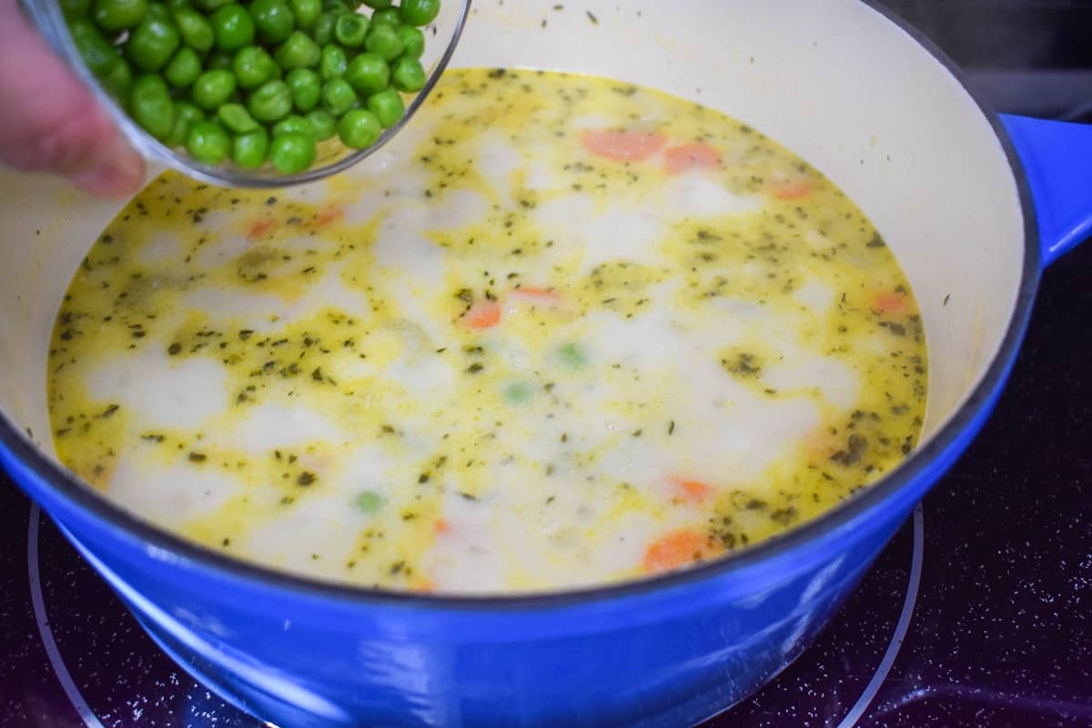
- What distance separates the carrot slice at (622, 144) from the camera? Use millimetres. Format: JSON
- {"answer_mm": 489}
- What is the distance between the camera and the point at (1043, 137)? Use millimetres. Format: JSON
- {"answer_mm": 389}
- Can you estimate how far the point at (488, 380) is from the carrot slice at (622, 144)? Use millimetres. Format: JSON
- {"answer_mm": 109}
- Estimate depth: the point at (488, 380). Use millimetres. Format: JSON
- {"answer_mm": 414}
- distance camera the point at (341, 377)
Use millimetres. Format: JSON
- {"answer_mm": 414}
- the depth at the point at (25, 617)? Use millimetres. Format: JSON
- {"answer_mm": 390}
